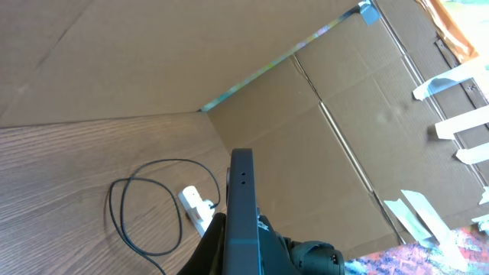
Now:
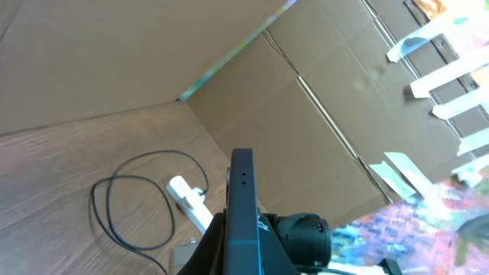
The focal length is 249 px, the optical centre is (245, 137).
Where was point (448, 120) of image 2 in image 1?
[472, 165]
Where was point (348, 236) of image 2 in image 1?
[354, 272]
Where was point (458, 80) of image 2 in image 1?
[485, 126]
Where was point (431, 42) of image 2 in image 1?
[460, 85]
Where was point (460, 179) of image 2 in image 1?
[480, 229]
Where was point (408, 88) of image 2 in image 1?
[432, 128]
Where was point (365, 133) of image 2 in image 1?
[383, 167]
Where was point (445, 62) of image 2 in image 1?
[474, 106]
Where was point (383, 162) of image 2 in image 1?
[399, 200]
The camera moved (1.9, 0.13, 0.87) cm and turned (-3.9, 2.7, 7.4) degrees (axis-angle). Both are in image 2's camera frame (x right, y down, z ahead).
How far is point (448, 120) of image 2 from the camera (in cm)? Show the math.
Same point in image 1: (472, 165)
Lens distortion: small
Corrected for the turn = (472, 165) rotated by (3.9, -2.7, -7.4) degrees = (452, 120)
Parallax in x = 452 − 448 = 4 px, too small to triangulate
Depth ≈ 80.8 cm
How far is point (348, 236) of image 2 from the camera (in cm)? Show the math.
Same point in image 1: (354, 272)
Lens distortion: small
Corrected for the turn = (354, 272) rotated by (3.9, -2.7, -7.4) degrees = (352, 235)
Parallax in x = 352 − 348 = 4 px, too small to triangulate
Depth ≈ 101.8 cm
